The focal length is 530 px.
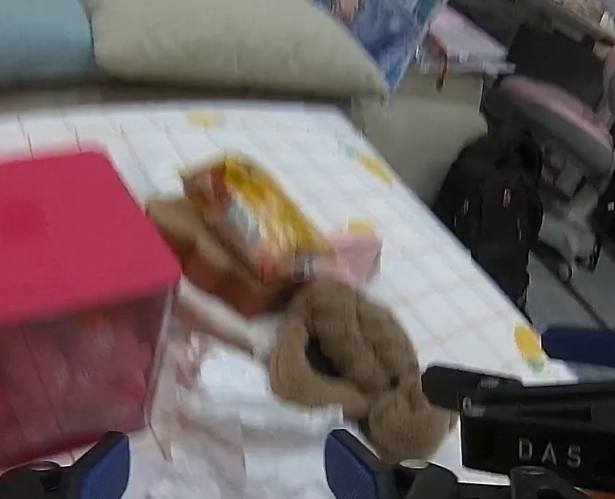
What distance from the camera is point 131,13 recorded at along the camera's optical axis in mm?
591

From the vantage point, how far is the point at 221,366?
0.917ft

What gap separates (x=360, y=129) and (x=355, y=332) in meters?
0.624

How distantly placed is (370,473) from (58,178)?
21.1 cm

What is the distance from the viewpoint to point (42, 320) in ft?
0.626

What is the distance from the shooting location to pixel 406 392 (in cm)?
30.5

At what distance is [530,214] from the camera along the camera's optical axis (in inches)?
41.00

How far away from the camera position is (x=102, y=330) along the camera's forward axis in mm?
217

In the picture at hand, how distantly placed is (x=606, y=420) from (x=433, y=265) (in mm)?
394

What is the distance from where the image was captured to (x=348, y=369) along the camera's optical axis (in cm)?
31.3

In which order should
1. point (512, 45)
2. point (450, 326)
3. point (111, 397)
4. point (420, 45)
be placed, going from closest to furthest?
point (111, 397)
point (450, 326)
point (420, 45)
point (512, 45)

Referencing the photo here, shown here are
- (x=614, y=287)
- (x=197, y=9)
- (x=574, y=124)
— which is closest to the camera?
(x=197, y=9)

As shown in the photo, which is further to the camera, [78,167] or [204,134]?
[204,134]

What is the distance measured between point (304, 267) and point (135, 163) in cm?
23.3

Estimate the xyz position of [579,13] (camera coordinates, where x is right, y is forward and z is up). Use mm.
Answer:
(872, 1404, 754)

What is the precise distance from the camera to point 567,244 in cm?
149.3

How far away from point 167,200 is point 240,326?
0.116 m

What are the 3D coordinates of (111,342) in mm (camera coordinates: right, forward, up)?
(-87, 224, -41)

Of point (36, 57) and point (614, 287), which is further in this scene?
point (614, 287)

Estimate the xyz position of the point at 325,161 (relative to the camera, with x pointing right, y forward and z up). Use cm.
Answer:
(2.2, 61.5, 10.2)

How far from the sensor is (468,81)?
1055 mm

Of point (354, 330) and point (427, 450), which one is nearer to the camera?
point (427, 450)

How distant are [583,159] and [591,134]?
0.086m
